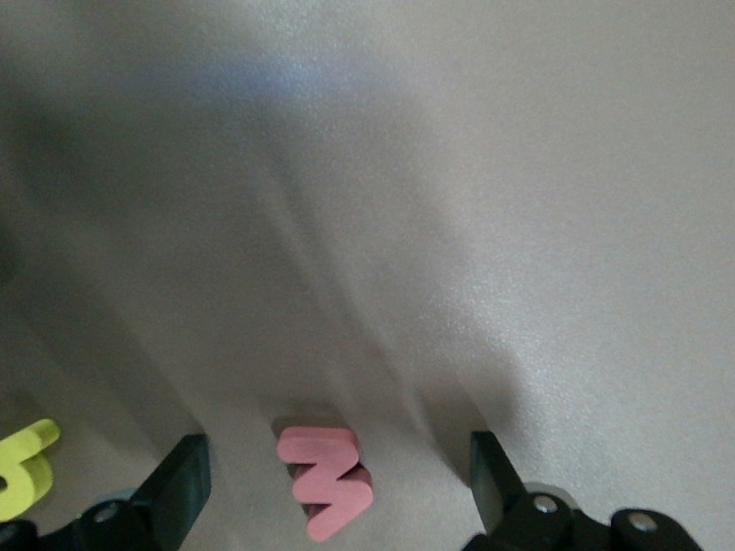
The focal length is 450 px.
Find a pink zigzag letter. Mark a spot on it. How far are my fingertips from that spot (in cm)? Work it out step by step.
Where the fingertips would meet: pixel (340, 439), depth ≈ 16.4 cm
Pink zigzag letter: pixel (338, 490), depth ≈ 13.6 cm
Forward = object depth - fingertip depth = 13.6 - 16.4 = -2.8 cm
Right of the fingertips ≈ 0.1 cm
Down from the fingertips ≈ 0.6 cm
Straight-line distance = √(forward² + right² + down²) = √((-2.8)² + 0.1² + 0.6²) = 2.9 cm
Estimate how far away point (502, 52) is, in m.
0.132
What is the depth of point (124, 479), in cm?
14.5
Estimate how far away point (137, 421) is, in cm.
14.4
